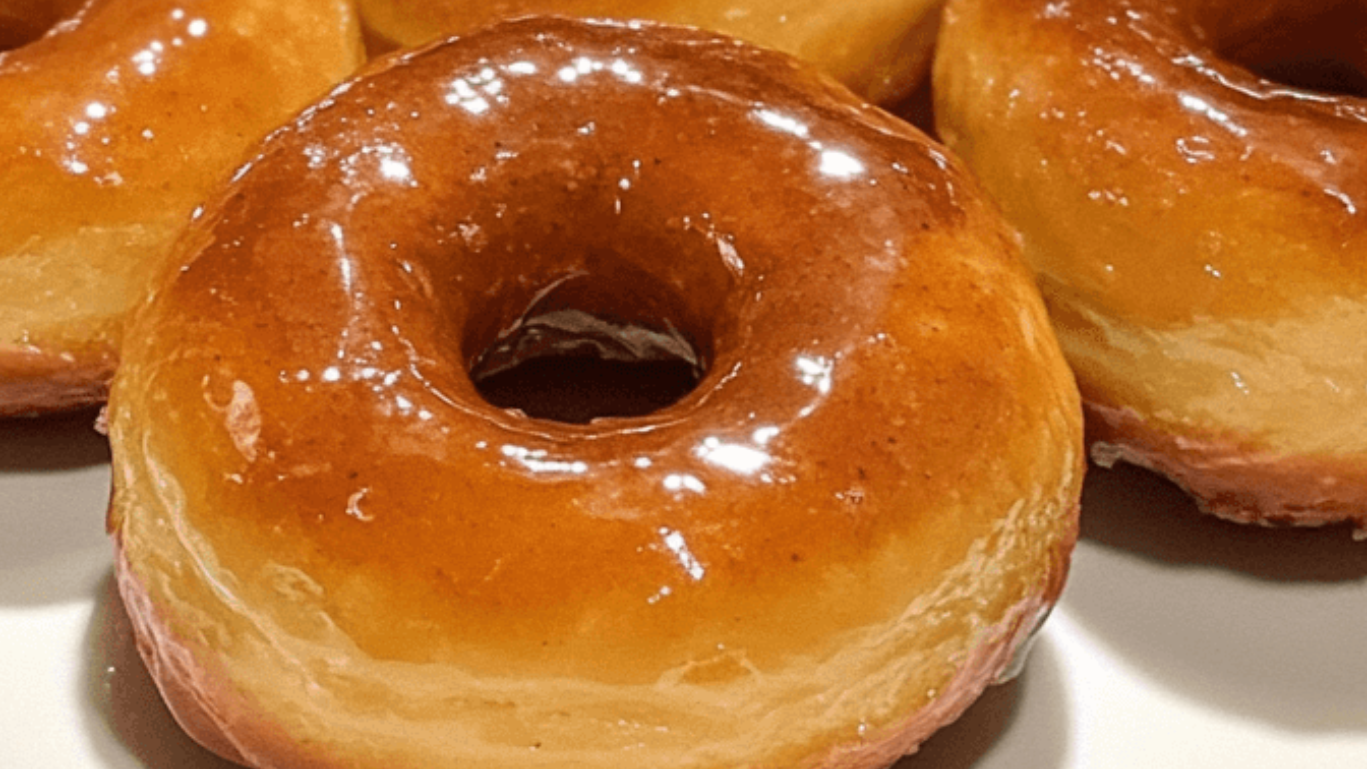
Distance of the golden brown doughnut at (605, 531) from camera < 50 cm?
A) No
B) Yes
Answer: B)
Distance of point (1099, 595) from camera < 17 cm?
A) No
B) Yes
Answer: A)
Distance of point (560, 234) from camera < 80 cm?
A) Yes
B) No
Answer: A)
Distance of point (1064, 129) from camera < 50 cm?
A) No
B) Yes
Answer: B)
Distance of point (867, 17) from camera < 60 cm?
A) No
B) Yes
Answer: B)
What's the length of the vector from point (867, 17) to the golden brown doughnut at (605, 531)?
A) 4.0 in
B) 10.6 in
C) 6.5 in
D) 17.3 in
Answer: A)
